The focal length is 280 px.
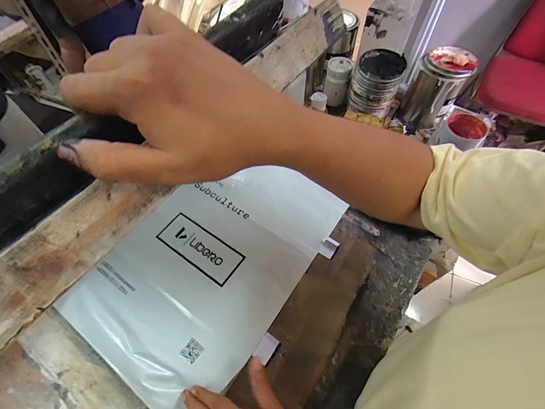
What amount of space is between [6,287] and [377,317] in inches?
18.85

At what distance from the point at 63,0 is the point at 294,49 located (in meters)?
1.416

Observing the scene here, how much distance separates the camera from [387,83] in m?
0.599

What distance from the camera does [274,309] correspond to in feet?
1.594

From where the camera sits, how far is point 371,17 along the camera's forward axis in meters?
0.632

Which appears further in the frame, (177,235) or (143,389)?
(177,235)

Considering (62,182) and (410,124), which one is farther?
(410,124)

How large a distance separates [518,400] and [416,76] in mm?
646

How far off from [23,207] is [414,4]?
0.730m

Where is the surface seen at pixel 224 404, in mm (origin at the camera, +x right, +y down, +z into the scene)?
(-63, 261, 361)

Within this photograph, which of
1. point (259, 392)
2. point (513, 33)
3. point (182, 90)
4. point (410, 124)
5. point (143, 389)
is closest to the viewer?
point (182, 90)

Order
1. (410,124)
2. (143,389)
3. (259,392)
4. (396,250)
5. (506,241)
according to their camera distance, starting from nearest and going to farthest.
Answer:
(506,241)
(259,392)
(143,389)
(396,250)
(410,124)

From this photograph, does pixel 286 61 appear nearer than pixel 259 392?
Yes

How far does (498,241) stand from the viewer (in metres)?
0.257

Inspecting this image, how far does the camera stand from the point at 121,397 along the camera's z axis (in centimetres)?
42.0

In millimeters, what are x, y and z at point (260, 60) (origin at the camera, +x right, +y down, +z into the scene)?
(-10, -123, 235)

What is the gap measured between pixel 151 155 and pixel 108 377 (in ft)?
1.461

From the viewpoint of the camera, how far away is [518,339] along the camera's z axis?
0.215m

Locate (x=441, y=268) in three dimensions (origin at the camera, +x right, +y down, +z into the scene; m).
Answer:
(0.375, 0.142, 0.614)

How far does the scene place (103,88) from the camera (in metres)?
0.157

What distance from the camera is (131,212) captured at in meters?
0.185

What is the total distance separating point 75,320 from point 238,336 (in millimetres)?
286

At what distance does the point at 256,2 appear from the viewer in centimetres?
23.9
